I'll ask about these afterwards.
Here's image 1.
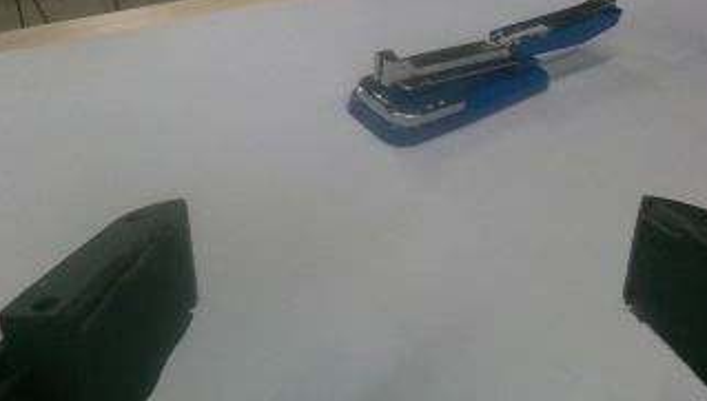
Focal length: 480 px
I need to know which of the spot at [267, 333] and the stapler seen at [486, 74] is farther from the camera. the stapler seen at [486, 74]
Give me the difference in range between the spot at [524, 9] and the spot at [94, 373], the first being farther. 14 inches
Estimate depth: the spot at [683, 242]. 3 inches
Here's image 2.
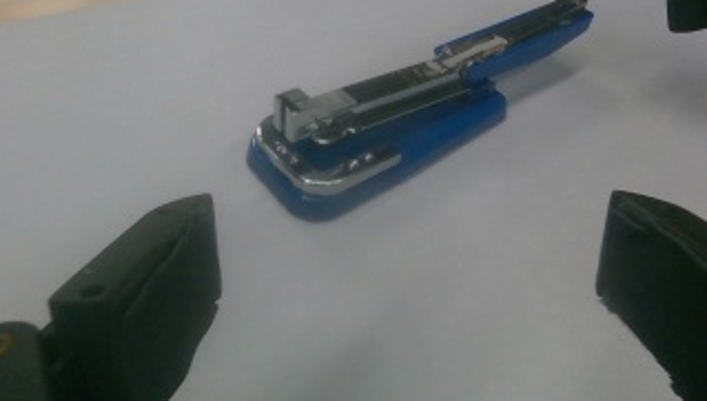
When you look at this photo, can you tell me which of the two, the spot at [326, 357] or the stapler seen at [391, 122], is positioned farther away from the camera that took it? the stapler seen at [391, 122]
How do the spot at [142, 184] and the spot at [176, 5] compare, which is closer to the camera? the spot at [142, 184]
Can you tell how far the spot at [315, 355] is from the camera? 6 inches
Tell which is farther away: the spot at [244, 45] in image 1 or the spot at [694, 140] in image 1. the spot at [244, 45] in image 1
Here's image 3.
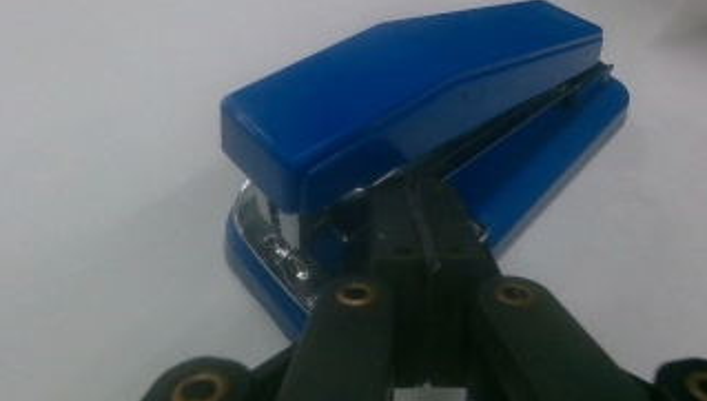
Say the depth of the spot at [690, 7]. 8 inches
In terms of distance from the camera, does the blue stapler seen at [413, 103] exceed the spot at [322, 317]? yep
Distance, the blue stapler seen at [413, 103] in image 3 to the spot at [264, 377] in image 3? 2 inches
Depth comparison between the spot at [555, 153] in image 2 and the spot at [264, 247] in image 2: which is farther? the spot at [555, 153] in image 2
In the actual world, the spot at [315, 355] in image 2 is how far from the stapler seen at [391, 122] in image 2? 4 inches
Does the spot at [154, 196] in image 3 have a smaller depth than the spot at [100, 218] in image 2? yep
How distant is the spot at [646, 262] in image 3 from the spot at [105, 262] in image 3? 6 inches
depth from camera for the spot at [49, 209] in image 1 9 inches
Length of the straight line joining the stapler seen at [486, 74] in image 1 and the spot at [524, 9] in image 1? 7 inches
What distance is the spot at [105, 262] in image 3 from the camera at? 5 inches
